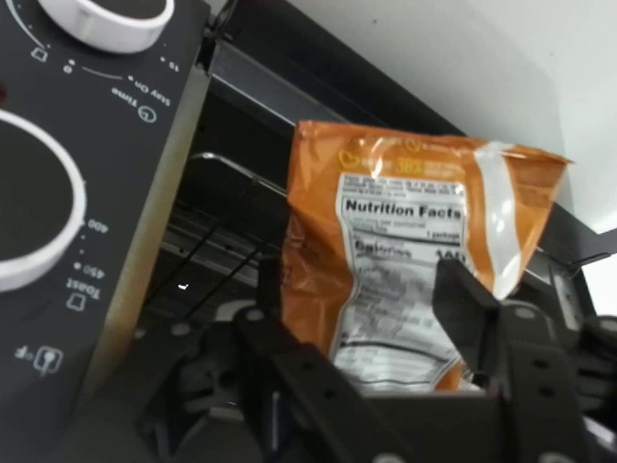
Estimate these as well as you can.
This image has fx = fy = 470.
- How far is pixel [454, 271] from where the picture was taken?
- 15.7 cm
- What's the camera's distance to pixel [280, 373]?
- 9.2 cm
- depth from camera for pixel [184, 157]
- 16.5 cm
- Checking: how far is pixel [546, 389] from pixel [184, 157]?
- 12.7 cm
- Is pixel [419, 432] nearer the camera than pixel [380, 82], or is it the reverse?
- pixel [419, 432]
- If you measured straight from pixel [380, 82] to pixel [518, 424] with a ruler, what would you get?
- 17.2 cm
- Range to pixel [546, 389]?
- 9.1 cm
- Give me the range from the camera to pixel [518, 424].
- 7.9 cm
